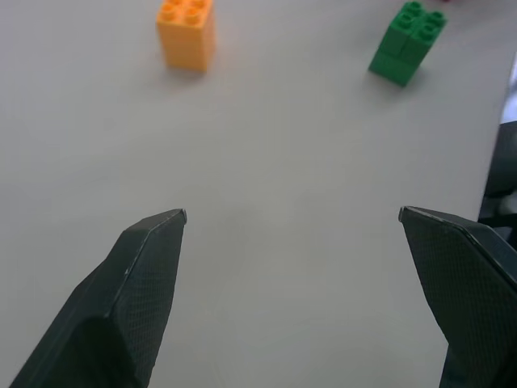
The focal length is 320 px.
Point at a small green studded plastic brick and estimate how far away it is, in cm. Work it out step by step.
Position in the image: (402, 26)
Endpoints: (392, 21), (411, 34)
Size in the image = sqrt((411 - 392)**2 + (34 - 21)**2) = 23 px
Actual size ~ 1.5 cm
Depth = focal length * actual size / size in the image = 320 * 1.5 / 23 = 20.9 cm
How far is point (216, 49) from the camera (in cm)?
22.4
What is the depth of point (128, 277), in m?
0.061
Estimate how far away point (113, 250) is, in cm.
6.8
